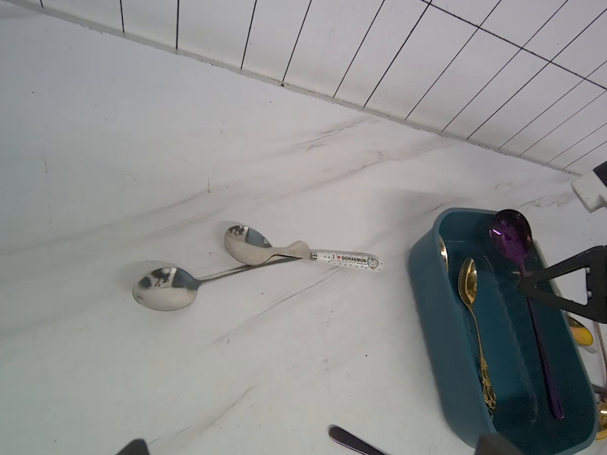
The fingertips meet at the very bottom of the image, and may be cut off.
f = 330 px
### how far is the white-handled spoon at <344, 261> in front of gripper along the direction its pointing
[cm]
25.8 centimeters

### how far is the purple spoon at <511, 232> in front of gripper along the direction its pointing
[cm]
28.1 centimeters

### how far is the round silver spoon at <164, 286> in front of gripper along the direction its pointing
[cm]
16.9 centimeters

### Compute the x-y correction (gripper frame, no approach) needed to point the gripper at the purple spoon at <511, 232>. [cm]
Right: 22.4 centimeters; down: 5.1 centimeters

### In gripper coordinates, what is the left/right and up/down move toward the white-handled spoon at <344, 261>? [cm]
Right: 4.0 centimeters; down: 7.4 centimeters

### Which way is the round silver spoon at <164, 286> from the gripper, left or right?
Left

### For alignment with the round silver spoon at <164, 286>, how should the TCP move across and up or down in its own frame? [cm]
Left: 11.6 centimeters; down: 5.0 centimeters

